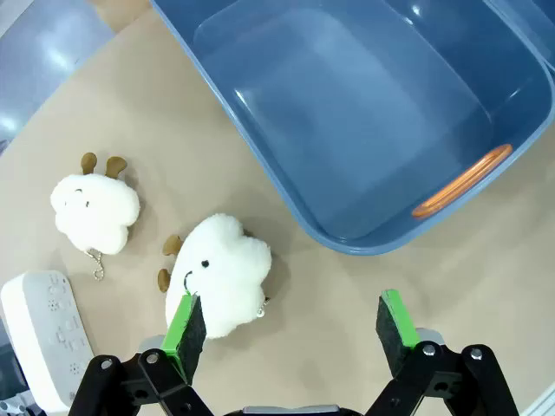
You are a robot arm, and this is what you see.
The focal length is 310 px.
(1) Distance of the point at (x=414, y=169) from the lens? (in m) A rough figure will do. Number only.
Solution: 0.23
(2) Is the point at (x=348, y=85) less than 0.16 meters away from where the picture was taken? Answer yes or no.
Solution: No
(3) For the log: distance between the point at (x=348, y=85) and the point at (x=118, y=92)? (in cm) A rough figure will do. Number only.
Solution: 24
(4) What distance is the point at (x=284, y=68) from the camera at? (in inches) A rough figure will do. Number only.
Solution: 10
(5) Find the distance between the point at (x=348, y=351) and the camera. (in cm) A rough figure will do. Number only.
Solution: 23
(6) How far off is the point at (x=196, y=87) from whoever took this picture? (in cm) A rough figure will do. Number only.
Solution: 28
